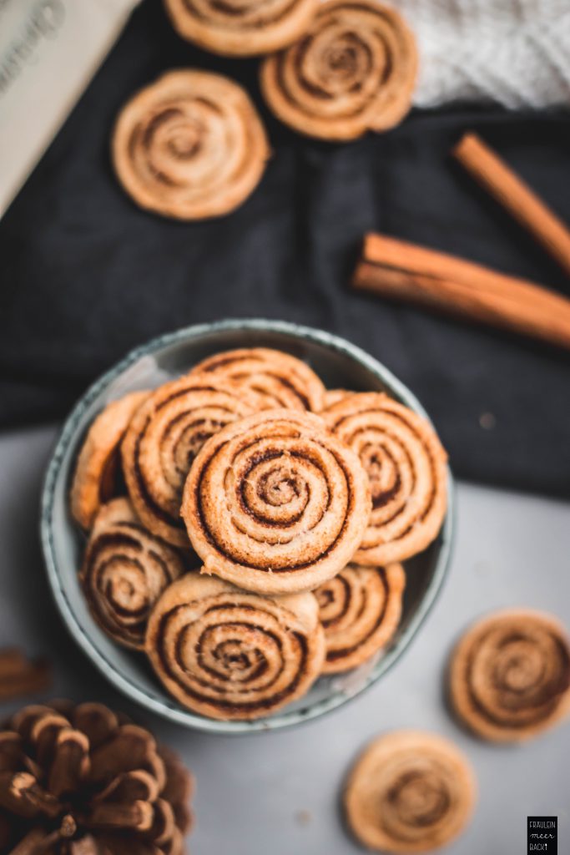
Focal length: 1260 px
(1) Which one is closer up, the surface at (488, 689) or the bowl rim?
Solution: The bowl rim.
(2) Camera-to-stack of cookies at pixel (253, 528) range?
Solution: 394 mm.
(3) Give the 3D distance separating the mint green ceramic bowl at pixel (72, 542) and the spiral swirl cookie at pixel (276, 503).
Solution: 92 mm.
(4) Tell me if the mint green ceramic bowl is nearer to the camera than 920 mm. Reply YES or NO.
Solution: YES.
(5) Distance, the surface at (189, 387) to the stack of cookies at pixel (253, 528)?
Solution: 57 mm.
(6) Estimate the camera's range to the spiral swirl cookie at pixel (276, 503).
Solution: 395 mm.
